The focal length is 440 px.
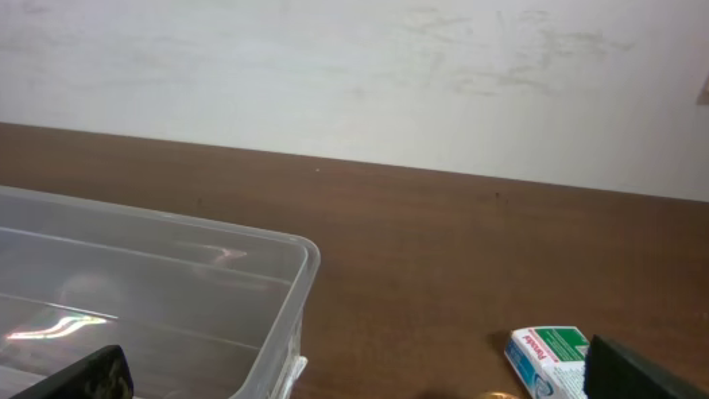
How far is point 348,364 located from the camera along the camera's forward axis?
31.2cm

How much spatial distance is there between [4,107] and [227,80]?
380 millimetres

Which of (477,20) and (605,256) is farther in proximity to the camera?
(477,20)

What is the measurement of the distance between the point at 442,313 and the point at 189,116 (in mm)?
474

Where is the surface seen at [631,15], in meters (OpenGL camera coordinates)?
(0.324, 0.216, -0.524)

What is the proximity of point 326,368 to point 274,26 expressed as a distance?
17.42 inches

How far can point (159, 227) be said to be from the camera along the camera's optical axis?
0.927 feet

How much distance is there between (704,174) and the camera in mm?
600

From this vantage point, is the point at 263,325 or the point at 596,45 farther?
the point at 596,45

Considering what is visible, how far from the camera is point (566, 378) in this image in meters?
0.27

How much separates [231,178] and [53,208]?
27.6cm

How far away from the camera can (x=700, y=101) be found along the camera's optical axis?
0.56 m

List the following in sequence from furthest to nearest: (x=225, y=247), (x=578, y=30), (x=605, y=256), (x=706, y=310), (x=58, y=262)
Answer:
(x=578, y=30)
(x=605, y=256)
(x=706, y=310)
(x=58, y=262)
(x=225, y=247)

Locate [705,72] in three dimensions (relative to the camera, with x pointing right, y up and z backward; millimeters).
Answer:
(425, 154, -543)

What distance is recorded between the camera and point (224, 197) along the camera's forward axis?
517 millimetres

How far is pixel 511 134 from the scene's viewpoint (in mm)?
602

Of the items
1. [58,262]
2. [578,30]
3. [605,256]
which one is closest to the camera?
[58,262]

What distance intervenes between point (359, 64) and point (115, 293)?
0.41 meters

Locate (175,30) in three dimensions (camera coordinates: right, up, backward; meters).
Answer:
(-0.242, 0.229, -0.585)

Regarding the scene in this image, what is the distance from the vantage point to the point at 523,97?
1.895 feet

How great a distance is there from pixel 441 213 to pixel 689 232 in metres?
0.30

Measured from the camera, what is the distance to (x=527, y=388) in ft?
1.00

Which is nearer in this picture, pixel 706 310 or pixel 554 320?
pixel 554 320
